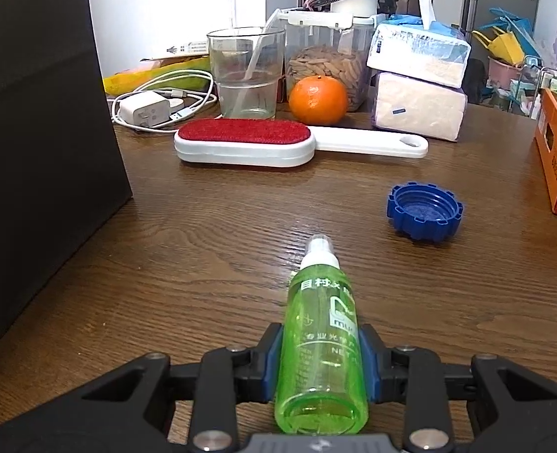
Locate the black box with one point. If it isn't there, say "absent".
(x=12, y=133)

Give the pixel coordinates of a green spray bottle. If it isn't there, say "absent".
(x=322, y=337)

Estimate the true distance between the food jar at (x=324, y=54) and point (x=128, y=12). Report lengths in centimeters. Just the number. If it isn't there, say "absent".
303.4

What's the z-distance of point (x=284, y=408) from the camera in centimeters? Just the number.
10.4

Based on this photo, what's the distance between point (x=360, y=350) and the wooden table at (x=225, y=228) in centimeters? Just the number. If it isn't there, say "absent".
16.0

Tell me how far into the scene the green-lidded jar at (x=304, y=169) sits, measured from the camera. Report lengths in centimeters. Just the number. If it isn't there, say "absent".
absent

Identify whichever of point (x=381, y=225) and point (x=284, y=53) lies farther from the camera.
point (x=284, y=53)

